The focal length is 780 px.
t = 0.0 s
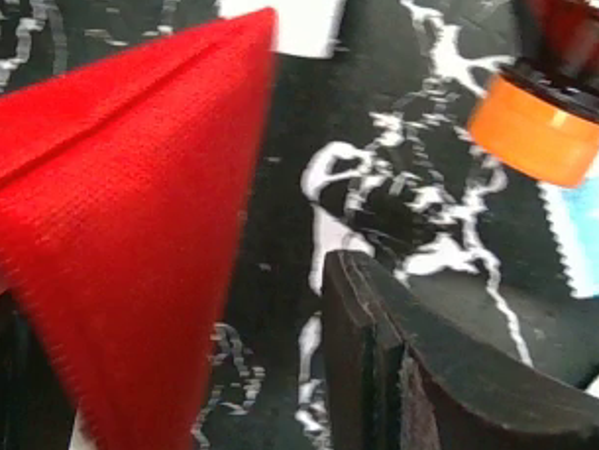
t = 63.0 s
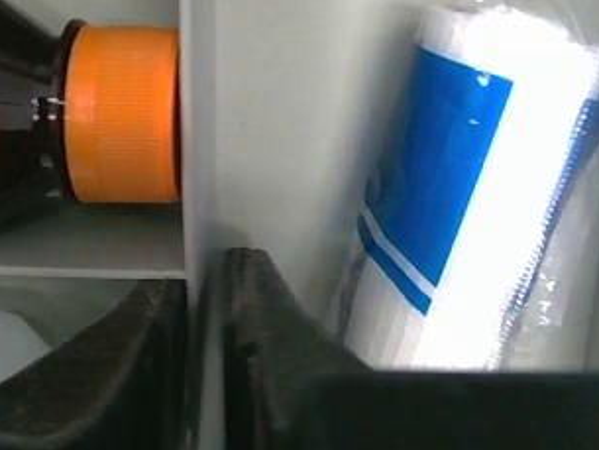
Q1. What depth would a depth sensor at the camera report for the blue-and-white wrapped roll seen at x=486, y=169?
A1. Approximately 12.0 centimetres

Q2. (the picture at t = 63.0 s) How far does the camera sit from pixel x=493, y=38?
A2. Approximately 11.7 centimetres

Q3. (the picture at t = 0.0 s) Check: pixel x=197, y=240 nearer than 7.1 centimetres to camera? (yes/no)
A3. No

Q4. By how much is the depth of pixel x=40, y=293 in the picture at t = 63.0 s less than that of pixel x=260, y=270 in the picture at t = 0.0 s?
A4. 8.9 centimetres

